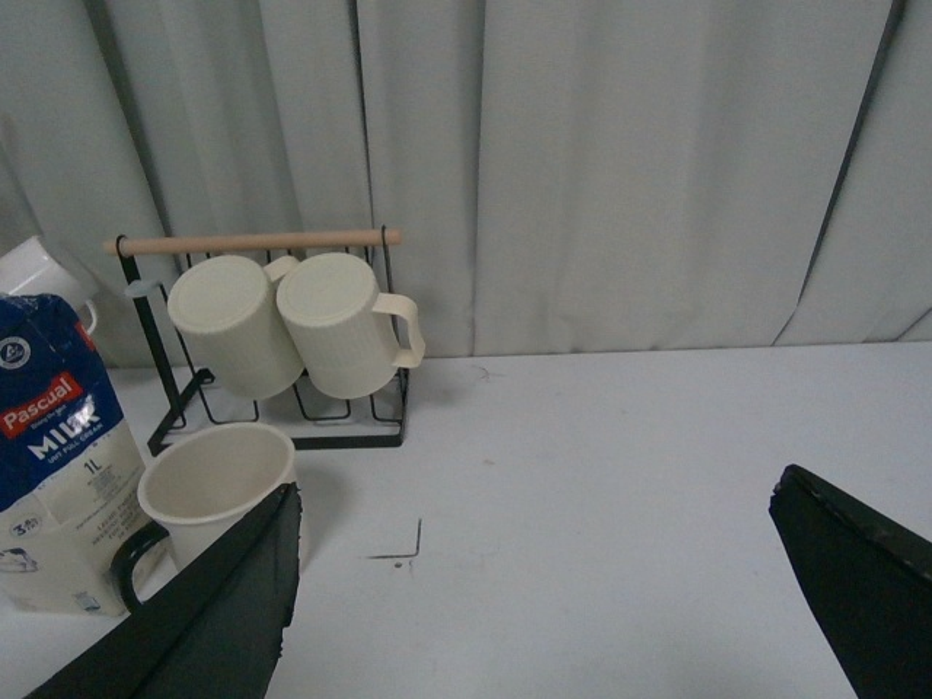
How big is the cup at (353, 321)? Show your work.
Actual size ~ 11.2 cm
Endpoints: (322, 255), (383, 384)
Size in pixels = sqrt((383 - 322)**2 + (384 - 255)**2) = 143 px
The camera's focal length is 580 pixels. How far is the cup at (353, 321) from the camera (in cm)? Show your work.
Distance = focal length * actual size / size in pixels = 580 * 11.2 / 143 = 45.4 cm
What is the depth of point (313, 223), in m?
0.526
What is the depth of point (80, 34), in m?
0.444
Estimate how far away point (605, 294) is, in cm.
59.2
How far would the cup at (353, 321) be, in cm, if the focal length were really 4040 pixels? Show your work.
Distance = focal length * actual size / size in pixels = 4040 * 11.2 / 143 = 316.4 cm
